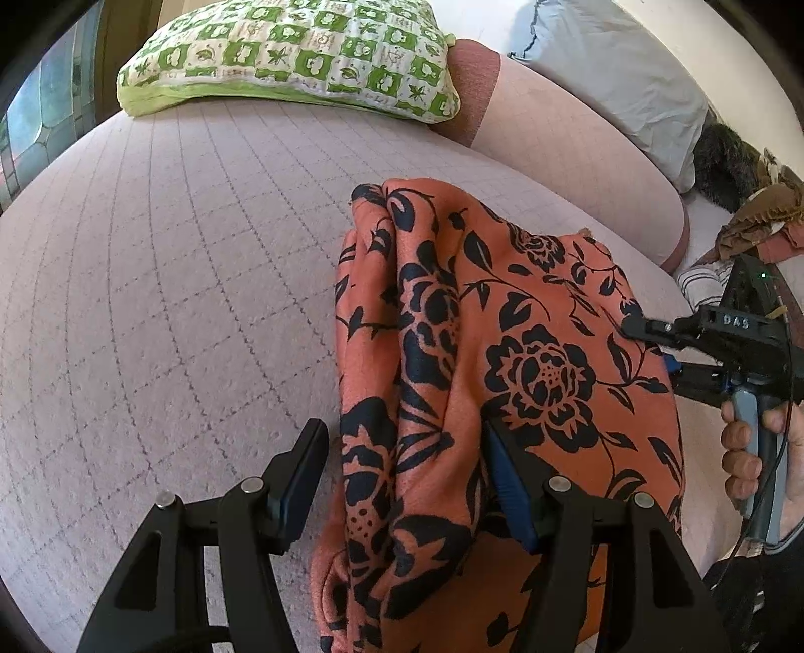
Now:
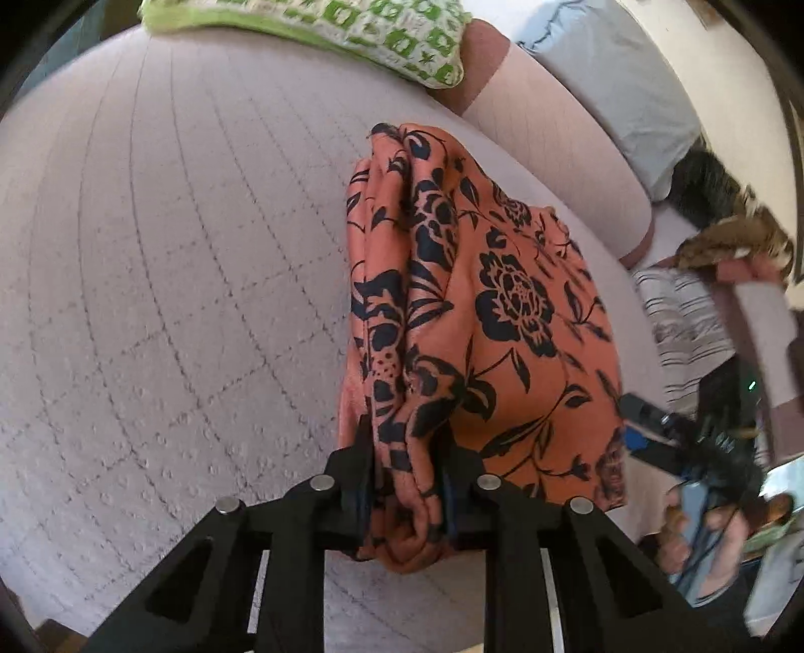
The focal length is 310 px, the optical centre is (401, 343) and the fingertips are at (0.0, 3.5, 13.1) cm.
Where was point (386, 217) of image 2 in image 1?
[363, 323]
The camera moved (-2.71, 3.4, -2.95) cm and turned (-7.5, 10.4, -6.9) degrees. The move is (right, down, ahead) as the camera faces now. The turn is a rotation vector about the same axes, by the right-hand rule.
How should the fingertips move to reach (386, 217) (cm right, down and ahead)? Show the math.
Match in image 1: (363, 323)
Lens distortion: small
Without the rotation = (363, 323) rotated by (7.5, -10.4, 6.9) degrees = (308, 272)
Shift in x = 308 − 386 = -78 px
Pixels from centre = 308 − 401 = -93 px
Depth = (focal length × move right − pixels from centre × move ahead) ÷ shift = (310 × (-2.71) − (-93) × (-2.95)) ÷ (-78) = (-840.1 − 274.35) ÷ (-78) = -1114.45 ÷ (-78) = 14.3 cm
Right of the camera ≈ -0.7 cm
Down from the camera ≈ -6.1 cm
From the fingertips = (right, down, depth) − fingertips = (-0.7, -6.1, 14.3) − (0.0, 3.5, 13.1) = (-0.7, -9.6, 1.2) cm
Between the fingers? no
